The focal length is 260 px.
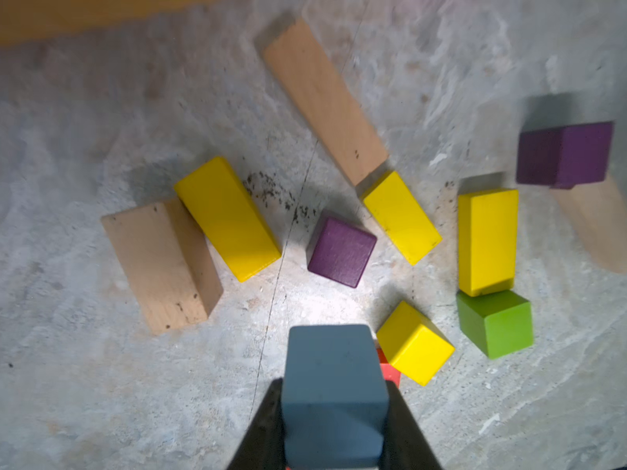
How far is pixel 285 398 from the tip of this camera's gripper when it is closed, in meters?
0.021

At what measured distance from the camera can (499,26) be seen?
0.474 feet

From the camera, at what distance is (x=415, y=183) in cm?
16.1

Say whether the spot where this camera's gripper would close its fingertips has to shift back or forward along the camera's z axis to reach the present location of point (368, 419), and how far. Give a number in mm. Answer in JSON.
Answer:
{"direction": "back", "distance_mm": 18}

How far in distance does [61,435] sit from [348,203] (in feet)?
0.788

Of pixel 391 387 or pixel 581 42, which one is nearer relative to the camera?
pixel 391 387

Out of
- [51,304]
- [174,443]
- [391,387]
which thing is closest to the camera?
[391,387]

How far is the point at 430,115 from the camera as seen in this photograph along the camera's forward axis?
153mm

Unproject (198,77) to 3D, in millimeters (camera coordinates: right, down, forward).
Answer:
(-59, -77, 143)

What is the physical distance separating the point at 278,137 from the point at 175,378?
0.531ft

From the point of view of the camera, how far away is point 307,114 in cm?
13.7

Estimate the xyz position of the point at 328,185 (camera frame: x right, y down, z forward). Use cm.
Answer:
(1.0, -2.8, 15.8)

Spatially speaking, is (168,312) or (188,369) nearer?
(168,312)

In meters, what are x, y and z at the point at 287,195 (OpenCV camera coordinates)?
(-0.015, -0.022, 0.158)

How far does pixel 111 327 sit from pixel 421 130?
221mm

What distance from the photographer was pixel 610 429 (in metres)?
0.217

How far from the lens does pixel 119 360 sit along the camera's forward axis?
0.176 m

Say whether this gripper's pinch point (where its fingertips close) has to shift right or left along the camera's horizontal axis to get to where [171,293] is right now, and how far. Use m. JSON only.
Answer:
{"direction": "left", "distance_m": 0.077}

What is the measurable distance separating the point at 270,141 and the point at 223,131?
26 millimetres

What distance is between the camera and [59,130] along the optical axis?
0.145 m

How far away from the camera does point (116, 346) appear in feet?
0.569

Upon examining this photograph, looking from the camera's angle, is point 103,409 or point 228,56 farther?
point 103,409

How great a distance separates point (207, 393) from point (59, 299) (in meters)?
0.104

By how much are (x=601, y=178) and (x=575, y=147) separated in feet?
0.082

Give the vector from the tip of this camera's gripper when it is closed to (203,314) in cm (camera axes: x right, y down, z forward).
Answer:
(-6.2, -1.3, 4.5)

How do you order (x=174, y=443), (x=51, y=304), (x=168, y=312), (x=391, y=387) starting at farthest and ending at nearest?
1. (x=174, y=443)
2. (x=51, y=304)
3. (x=168, y=312)
4. (x=391, y=387)

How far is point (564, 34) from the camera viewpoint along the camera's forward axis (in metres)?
0.147
